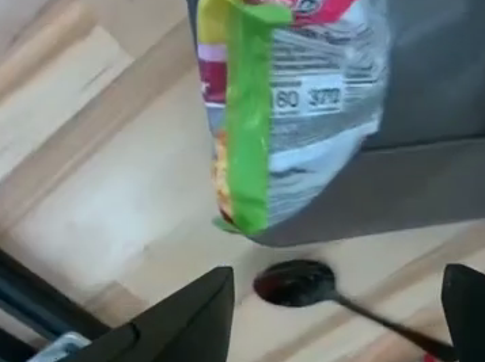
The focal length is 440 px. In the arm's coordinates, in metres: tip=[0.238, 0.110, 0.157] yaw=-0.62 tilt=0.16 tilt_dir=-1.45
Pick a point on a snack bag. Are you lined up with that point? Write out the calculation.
Snack bag: pixel (290, 80)
Spot straight below the gripper: (306, 172)
Error right in the picture ≈ -0.007 m
Error up in the picture ≈ 0.038 m
Picture right, in the arm's axes = (cos(yaw), sin(yaw)) = (cos(-0.62), sin(-0.62)) = (0.814, -0.581)
Picture up, in the arm's axes = (-sin(yaw), cos(yaw)) = (0.581, 0.814)
Move = error right * picture right + error up * picture up = -0.007 * (0.814, -0.581) + 0.038 * (0.581, 0.814) = (0.016, 0.035) m
New position = tip + move = (0.238, 0.110) + (0.016, 0.035) = (0.254, 0.145) m
Length of the move = sqrt(0.016^2 + 0.035^2) = 0.038 m
Lined up (within 0.02 m)? 0.038 >= 0.02, so no
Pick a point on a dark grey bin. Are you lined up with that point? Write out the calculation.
Dark grey bin: pixel (474, 80)
Spot straight below the gripper: (306, 172)
Error right in the picture ≈ 0.114 m
Error up in the picture ≈ 0.015 m
Picture right, in the arm's axes = (cos(yaw), sin(yaw)) = (cos(-0.62), sin(-0.62)) = (0.814, -0.581)
Picture up, in the arm's axes = (-sin(yaw), cos(yaw)) = (0.581, 0.814)
Move = error right * picture right + error up * picture up = 0.114 * (0.814, -0.581) + 0.015 * (0.581, 0.814) = (0.102, -0.054) m
New position = tip + move = (0.238, 0.110) + (0.102, -0.054) = (0.340, 0.056) m
Length of the move = sqrt(0.102^2 + (-0.054)^2) = 0.115 m
Lined up (within 0.02 m)? 0.115 >= 0.02, so no
